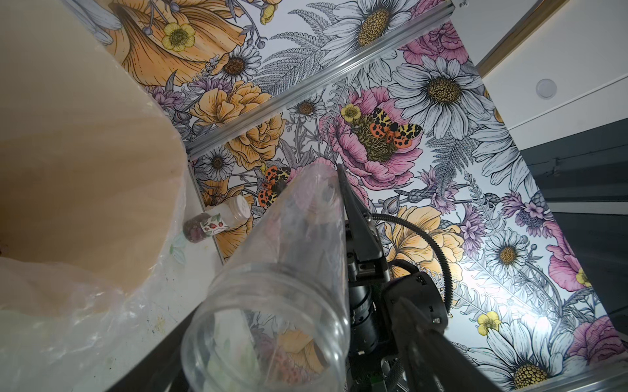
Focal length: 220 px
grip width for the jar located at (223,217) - 68 mm.
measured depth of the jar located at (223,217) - 565 mm.
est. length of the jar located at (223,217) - 180 mm.
